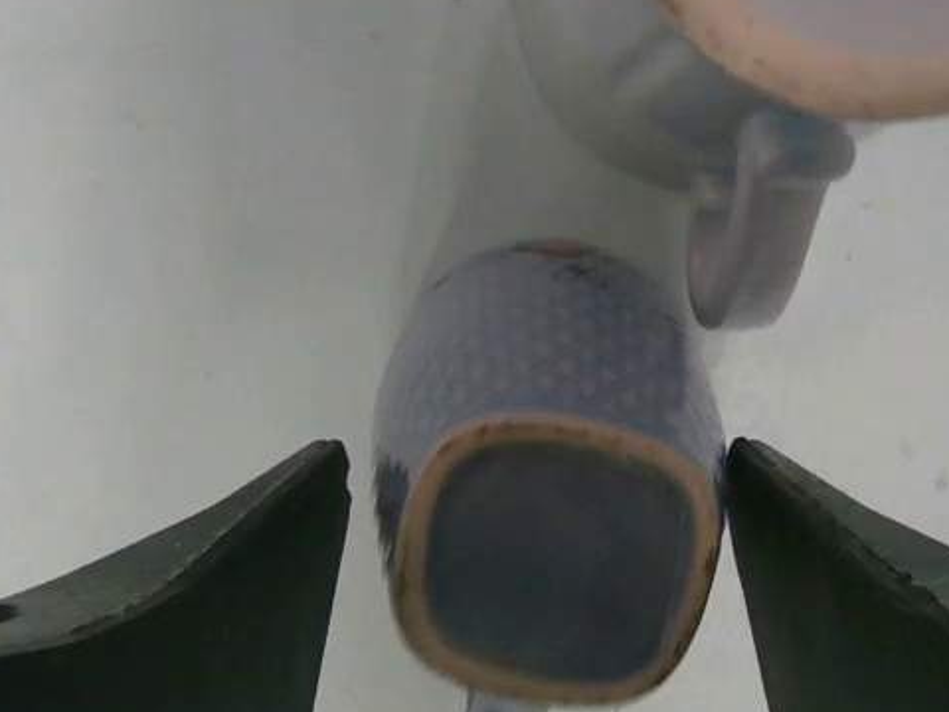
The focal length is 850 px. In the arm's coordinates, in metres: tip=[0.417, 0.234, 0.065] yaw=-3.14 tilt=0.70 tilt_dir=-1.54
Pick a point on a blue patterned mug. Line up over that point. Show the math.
Blue patterned mug: at (548, 536)
Where the gripper would land: (535, 457)
Error right in the picture ≈ 0.003 m
Error up in the picture ≈ 0.001 m
Picture right, in the arm's axes = (cos(yaw), sin(yaw)) = (cos(-3.14), sin(-3.14)) = (-1.000, -0.002)
Picture up, in the arm's axes = (-sin(yaw), cos(yaw)) = (0.002, -1.000)
Move = error right · picture right + error up · picture up = 0.003 · (-1.000, -0.002) + 0.001 · (0.002, -1.000) = (-0.003, -0.001) m
Goal = tip + move = (0.417, 0.234) + (-0.003, -0.001) = (0.414, 0.233) m
Distance to move = √((-0.003)² + (-0.001)²) = 0.003 m
Lined up to begin with (within 0.02 m)? 0.003 < 0.02, so yes
